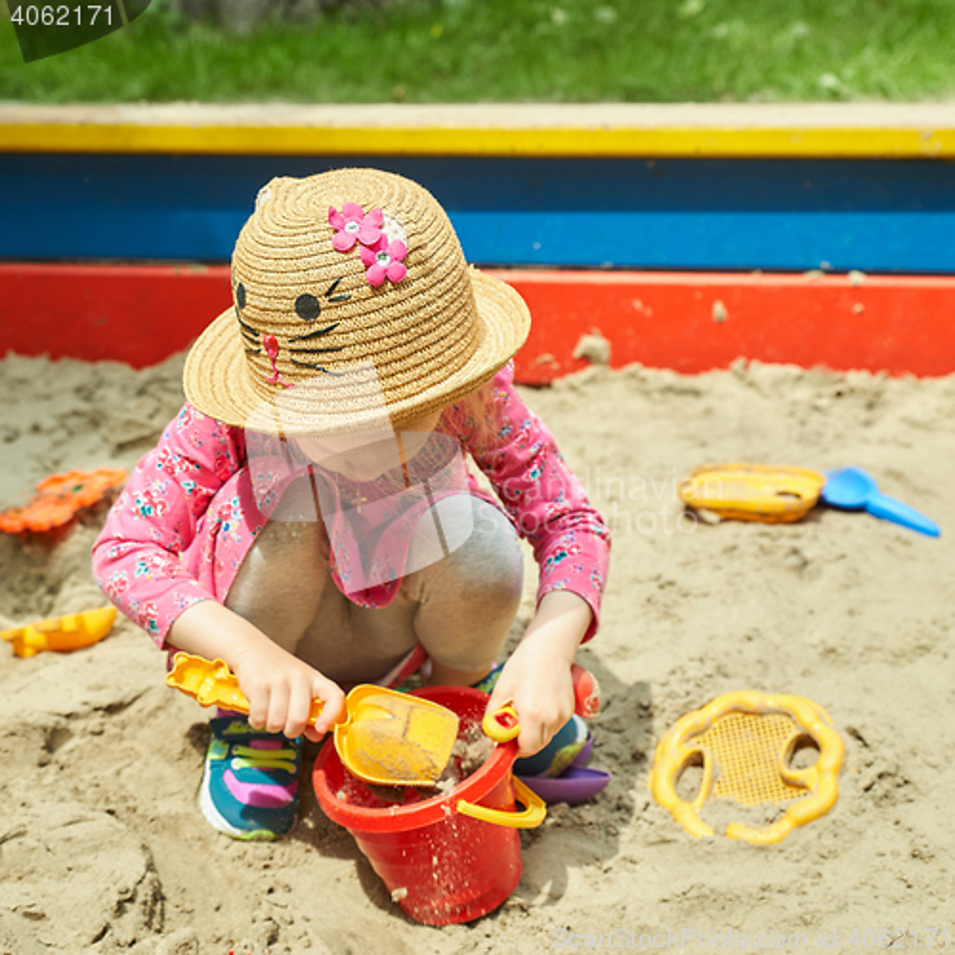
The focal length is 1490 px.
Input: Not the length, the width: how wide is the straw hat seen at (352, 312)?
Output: 22.4 centimetres
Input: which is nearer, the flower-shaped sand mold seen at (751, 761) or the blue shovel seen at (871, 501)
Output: the flower-shaped sand mold
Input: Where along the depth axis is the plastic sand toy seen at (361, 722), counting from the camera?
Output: 112.4 centimetres
